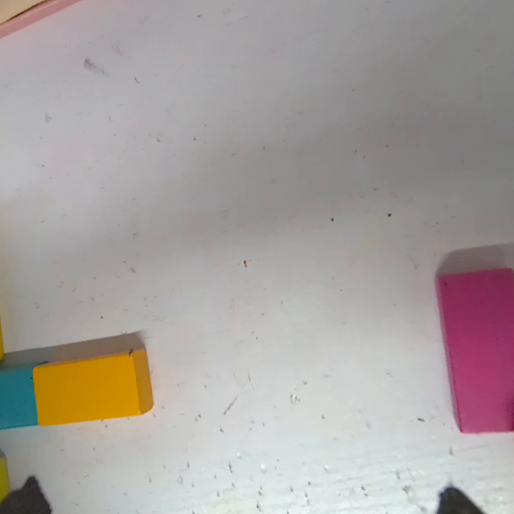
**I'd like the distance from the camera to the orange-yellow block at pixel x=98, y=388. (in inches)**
Somewhere near 9 inches.

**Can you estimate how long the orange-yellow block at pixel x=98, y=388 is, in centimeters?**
About 6 centimeters, I think.

